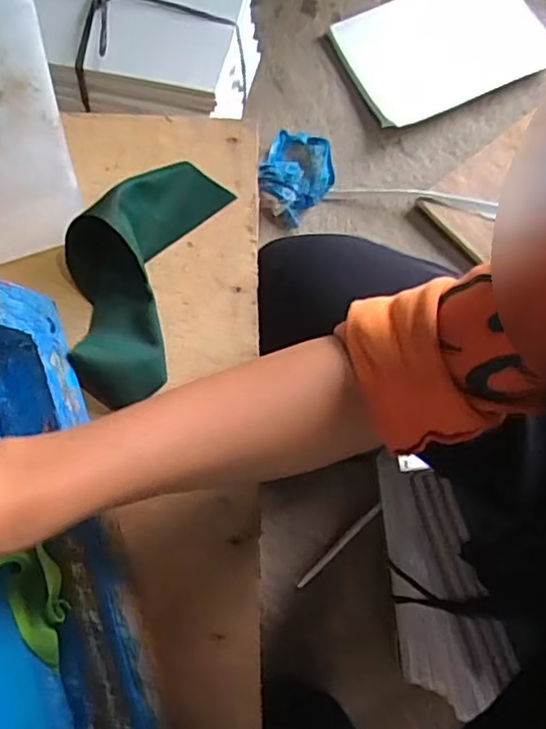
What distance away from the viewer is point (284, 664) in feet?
2.273

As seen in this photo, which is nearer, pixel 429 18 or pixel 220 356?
pixel 220 356

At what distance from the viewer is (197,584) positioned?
354mm

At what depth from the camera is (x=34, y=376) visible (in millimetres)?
326

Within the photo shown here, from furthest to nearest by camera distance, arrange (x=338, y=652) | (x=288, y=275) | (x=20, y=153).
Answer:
(x=338, y=652)
(x=288, y=275)
(x=20, y=153)

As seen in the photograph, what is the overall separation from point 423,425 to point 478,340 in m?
0.059

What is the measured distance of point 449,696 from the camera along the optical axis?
0.638 metres

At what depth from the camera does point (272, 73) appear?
93.9 cm

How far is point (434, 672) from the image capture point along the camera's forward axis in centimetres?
66.5

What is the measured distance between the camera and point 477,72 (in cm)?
116.0

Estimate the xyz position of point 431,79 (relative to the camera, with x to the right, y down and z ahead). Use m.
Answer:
(0.265, -0.494, 1.130)

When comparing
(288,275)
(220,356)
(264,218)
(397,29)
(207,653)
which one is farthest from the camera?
(397,29)

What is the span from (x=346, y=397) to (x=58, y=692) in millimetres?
209

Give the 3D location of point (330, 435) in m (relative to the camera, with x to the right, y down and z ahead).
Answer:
(0.028, 0.037, 0.319)

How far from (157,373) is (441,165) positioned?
0.725 meters

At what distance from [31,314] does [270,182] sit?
0.537 meters

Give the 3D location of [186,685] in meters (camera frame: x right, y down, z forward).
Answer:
(-0.050, 0.183, 0.336)

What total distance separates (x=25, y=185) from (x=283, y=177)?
0.528 m

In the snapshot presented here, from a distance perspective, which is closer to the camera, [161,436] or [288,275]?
[161,436]

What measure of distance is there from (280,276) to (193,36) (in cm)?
37.3

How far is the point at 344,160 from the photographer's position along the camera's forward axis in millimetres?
914

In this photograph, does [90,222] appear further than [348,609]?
No

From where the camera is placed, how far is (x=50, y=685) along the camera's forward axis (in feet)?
0.944
